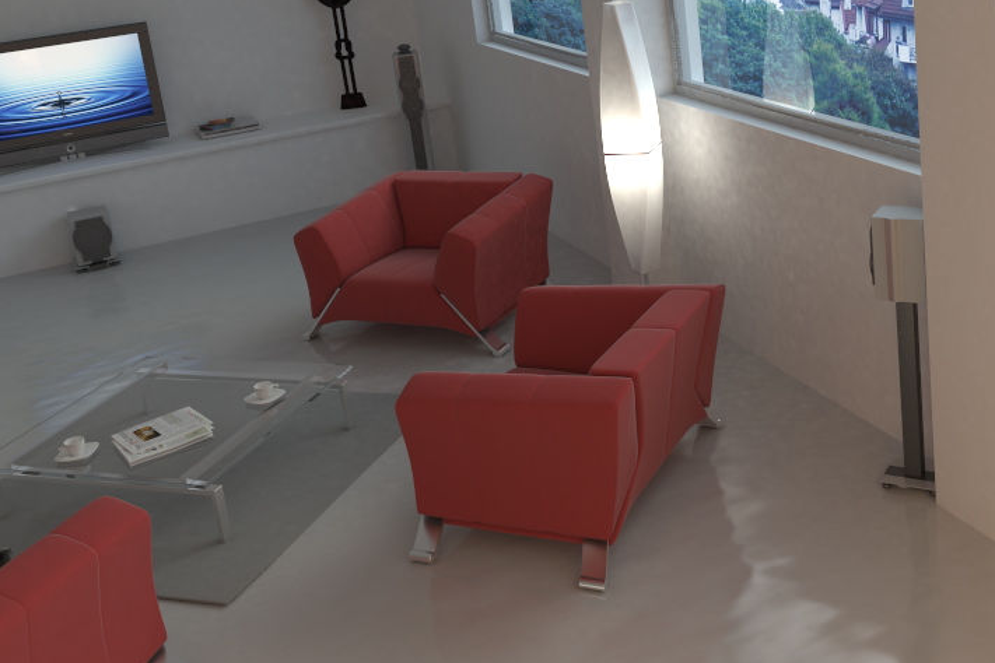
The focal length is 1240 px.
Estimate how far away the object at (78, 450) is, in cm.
514.4
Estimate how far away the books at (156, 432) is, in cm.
523.1
